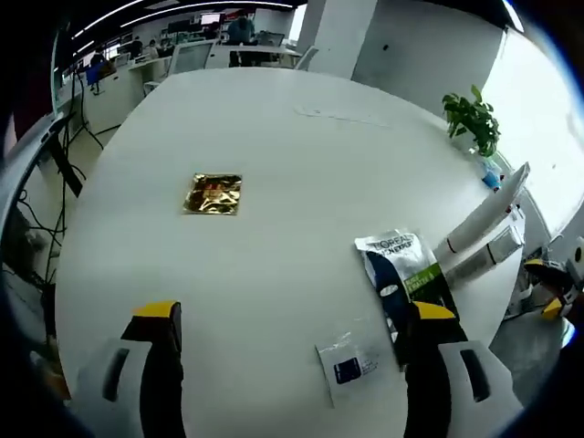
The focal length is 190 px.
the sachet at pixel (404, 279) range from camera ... 18.3 centimetres
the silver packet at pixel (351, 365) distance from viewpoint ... 12.8 centimetres
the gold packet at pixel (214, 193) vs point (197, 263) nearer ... point (197, 263)
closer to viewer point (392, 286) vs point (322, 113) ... point (392, 286)
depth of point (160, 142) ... 25.2 centimetres
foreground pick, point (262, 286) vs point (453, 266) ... point (262, 286)
